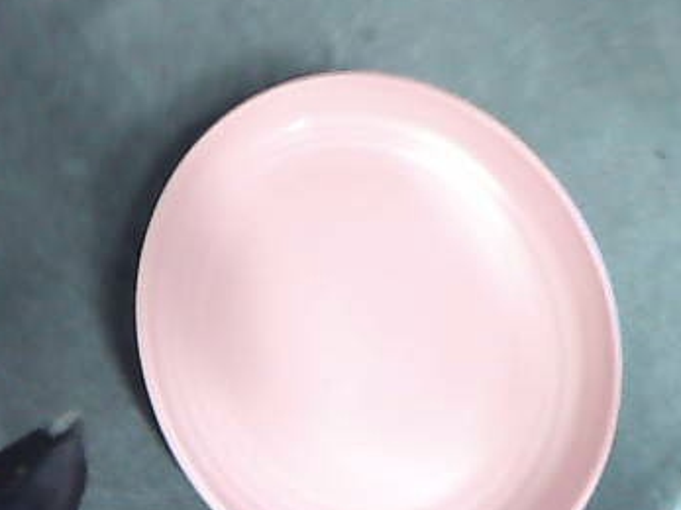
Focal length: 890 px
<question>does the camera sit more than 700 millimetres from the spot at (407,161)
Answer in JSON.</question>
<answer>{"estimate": false}</answer>
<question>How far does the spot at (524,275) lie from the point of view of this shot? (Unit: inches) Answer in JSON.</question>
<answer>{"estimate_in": 15.3}</answer>
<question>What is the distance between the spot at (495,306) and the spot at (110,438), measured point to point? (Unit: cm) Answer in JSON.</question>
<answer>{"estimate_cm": 16.4}</answer>
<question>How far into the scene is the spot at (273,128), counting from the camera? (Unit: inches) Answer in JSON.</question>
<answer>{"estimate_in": 13.9}</answer>
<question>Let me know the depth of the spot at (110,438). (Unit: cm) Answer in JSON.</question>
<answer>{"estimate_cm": 32.4}</answer>
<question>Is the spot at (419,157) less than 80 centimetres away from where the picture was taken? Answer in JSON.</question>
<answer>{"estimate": true}</answer>
